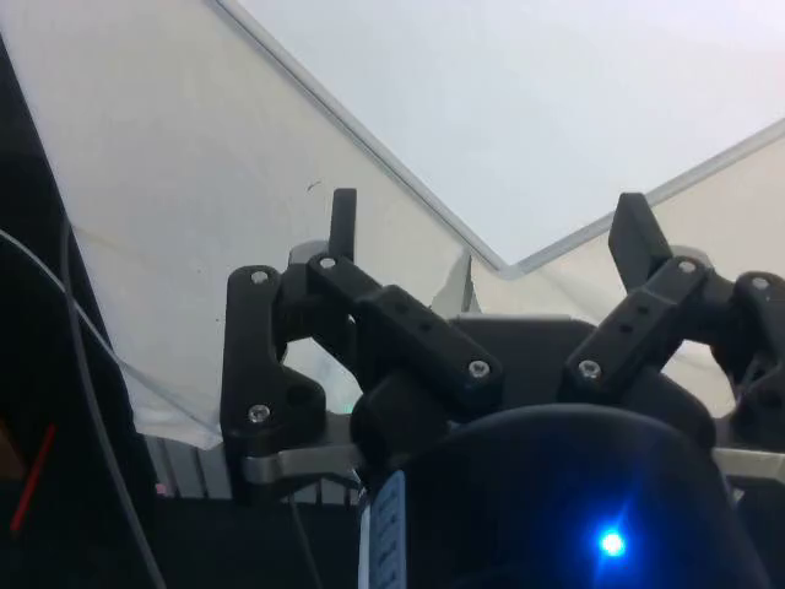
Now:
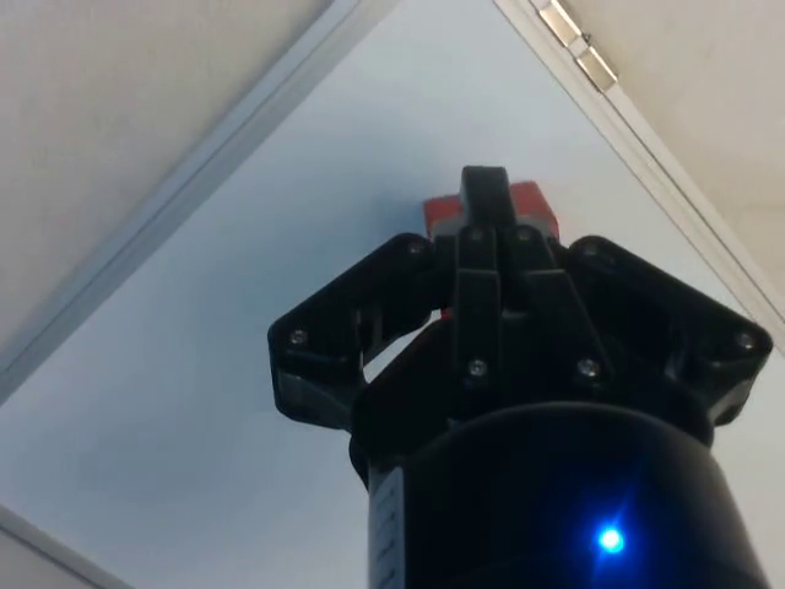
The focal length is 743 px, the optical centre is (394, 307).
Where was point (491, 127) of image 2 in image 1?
out of view
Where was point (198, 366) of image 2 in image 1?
out of view
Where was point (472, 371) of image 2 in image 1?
moved
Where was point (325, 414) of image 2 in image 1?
moved
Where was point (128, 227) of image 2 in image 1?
out of view
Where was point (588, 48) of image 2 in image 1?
out of view
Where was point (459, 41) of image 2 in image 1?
out of view
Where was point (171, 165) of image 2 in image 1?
out of view
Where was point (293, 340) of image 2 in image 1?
moved
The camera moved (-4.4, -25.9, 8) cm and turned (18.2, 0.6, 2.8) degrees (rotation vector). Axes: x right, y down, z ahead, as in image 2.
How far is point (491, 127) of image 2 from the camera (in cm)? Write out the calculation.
In image 1: out of view, so can't triangulate
Estimated depth ≈ 31.4 cm
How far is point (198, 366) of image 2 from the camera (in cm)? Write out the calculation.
In image 1: out of view, so can't triangulate
Estimated depth ≈ 37.4 cm
